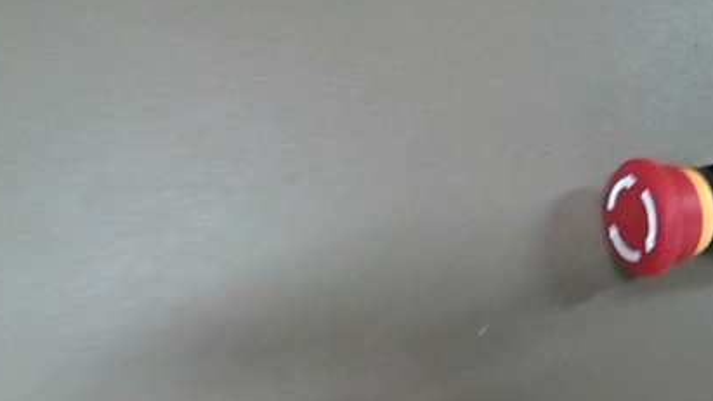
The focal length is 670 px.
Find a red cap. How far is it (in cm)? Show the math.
Position in the image: (653, 207)
Edge pixels: (654, 162), (654, 275)
Size in pixels = 275 − 162 = 113 px
Physical size ≈ 3.7 cm
Distance = focal length × physical size / size in pixels = 670 × 3.7 / 113 = 21.9 cm
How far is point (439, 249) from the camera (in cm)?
23.3
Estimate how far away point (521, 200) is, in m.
0.236
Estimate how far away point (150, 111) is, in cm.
22.7
